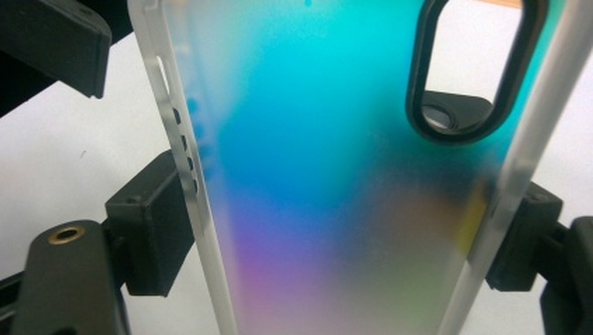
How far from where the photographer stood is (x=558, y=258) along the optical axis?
66 mm

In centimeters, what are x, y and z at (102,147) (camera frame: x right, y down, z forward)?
(-19.0, -2.0, 29.7)

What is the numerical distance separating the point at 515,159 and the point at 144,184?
0.082 m

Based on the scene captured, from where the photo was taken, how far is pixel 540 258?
0.071 metres

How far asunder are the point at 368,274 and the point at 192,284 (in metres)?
0.158

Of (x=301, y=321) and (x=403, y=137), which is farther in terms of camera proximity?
(x=301, y=321)

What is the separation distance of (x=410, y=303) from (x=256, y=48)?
0.078 meters

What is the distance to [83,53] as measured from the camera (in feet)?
0.304

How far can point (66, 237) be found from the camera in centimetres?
6.5

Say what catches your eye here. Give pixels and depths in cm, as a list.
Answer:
- translucent phone case (336,175): 6.6 cm

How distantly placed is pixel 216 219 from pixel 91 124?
0.323 meters

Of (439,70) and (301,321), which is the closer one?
(301,321)

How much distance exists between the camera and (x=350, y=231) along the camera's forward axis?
7.3cm

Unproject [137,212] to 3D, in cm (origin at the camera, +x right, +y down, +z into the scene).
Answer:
(-3.5, 1.0, 6.6)

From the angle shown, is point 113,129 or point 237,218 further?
point 113,129

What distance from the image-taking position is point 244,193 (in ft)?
0.228

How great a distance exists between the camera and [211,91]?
0.059 metres

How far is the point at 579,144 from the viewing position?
0.200m
